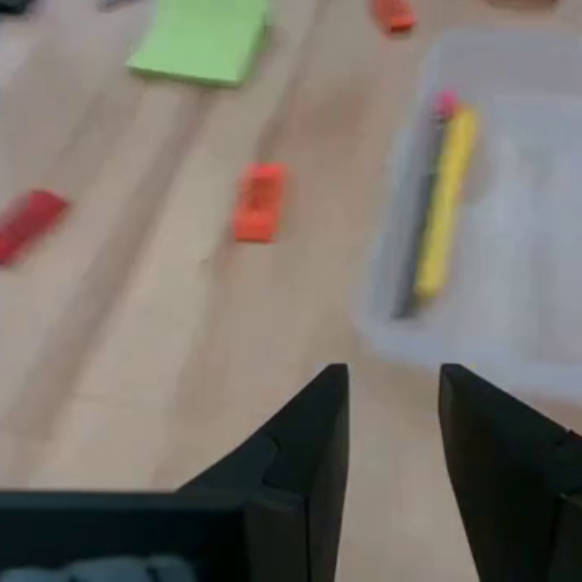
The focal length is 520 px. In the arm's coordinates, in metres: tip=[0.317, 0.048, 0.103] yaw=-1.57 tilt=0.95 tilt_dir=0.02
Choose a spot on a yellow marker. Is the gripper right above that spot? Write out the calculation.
Yellow marker: at (463, 128)
Spot straight below the gripper: (376, 502)
Gap right in the image ≈ 0.057 m
Gap up in the image ≈ 0.203 m
Image right, in the arm's axes = (cos(yaw), sin(yaw)) = (cos(-1.57), sin(-1.57)) = (0.001, -1.000)
Image up, in the arm's axes = (-sin(yaw), cos(yaw)) = (1.000, 0.001)
Move = gap right × image right + gap up × image up = 0.057 × (0.001, -1.000) + 0.203 × (1.000, 0.001) = (0.203, -0.057) m
Target = tip + move = (0.317, 0.048) + (0.203, -0.057) = (0.520, -0.009) m
Distance to move = √(0.203² + (-0.057)²) = 0.211 m
Lined up (within 0.02 m)? 0.211 ≥ 0.02, so no
